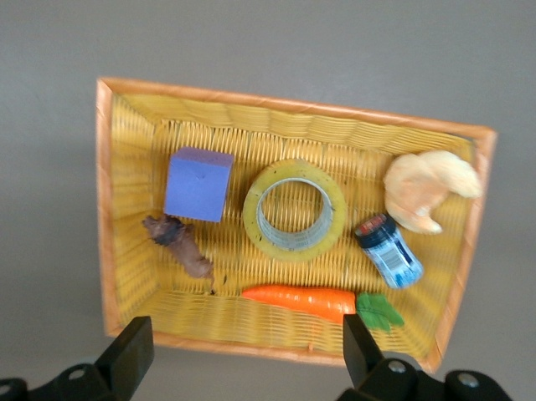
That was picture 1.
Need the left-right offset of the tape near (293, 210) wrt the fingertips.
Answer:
Approximately 4.2 cm to the right.
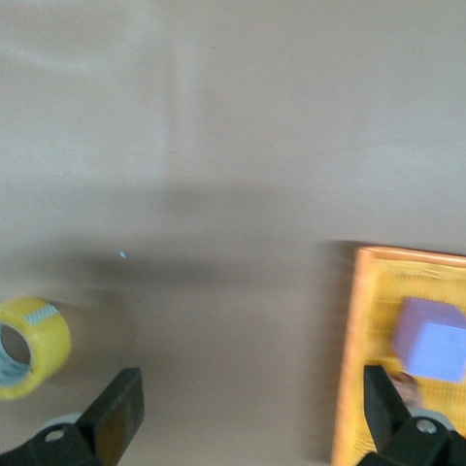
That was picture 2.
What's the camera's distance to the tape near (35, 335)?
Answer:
Its depth is about 42.6 cm.
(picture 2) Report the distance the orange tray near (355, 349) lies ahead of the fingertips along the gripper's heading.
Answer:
I'd say 19.9 cm.
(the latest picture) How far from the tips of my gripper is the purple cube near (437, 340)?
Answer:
Something like 27.3 cm.
